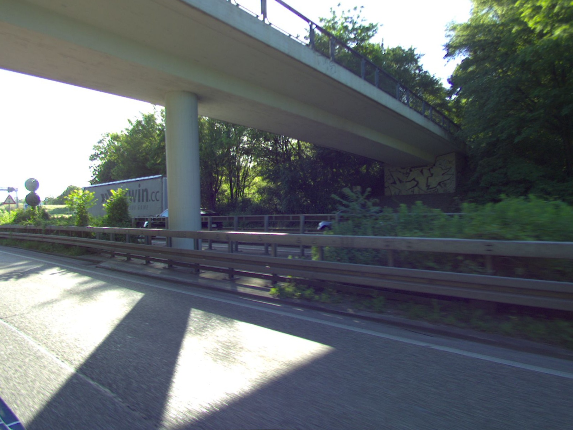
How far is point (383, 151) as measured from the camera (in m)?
22.0

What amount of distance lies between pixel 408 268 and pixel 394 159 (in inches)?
813

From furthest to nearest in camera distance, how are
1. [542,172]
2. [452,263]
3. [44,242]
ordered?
[542,172], [44,242], [452,263]

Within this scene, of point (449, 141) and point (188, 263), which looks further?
point (449, 141)

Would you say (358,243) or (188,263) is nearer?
(358,243)

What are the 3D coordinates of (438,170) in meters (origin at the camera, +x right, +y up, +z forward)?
(11.24, 3.21, 27.07)

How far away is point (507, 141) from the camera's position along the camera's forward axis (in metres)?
22.6

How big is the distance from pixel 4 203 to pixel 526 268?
101 feet

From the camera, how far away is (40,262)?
1242 cm

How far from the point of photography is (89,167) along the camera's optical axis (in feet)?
211

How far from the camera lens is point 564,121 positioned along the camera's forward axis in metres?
21.3

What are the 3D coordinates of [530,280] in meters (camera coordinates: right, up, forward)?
(2.78, -0.73, 4.25)

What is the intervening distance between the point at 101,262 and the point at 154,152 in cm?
2998

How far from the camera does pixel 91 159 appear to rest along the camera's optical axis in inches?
2416

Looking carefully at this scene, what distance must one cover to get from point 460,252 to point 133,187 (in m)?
25.7

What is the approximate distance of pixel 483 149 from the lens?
2360 centimetres

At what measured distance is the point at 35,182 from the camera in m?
18.8

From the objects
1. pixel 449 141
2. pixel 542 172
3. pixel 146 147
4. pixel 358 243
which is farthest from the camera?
pixel 146 147

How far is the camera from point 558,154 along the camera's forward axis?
953 inches

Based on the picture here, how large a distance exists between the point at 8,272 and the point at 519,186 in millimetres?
23294

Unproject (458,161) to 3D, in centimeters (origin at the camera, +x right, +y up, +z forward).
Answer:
(1268, 383, 2711)

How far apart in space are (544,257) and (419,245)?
1454mm

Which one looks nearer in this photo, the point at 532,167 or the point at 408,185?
the point at 532,167
